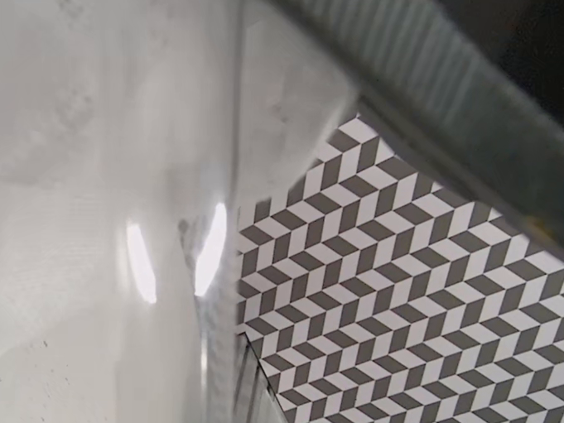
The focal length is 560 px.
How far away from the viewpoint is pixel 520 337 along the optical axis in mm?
637

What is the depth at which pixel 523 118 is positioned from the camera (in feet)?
0.26

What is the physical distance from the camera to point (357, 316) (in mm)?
637

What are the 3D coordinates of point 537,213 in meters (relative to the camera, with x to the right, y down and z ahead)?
(0.032, 0.001, 0.087)

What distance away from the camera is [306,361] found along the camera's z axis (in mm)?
651

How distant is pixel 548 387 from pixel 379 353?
166mm

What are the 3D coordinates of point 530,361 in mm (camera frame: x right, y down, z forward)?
(244, 149, 642)

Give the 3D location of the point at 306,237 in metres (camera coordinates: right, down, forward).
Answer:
(0.021, 0.029, 0.621)

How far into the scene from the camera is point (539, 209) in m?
0.09

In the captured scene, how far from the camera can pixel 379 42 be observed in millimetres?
68

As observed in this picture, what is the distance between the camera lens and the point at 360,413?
2.175ft

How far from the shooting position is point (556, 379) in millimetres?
646

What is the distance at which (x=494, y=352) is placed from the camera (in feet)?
2.10
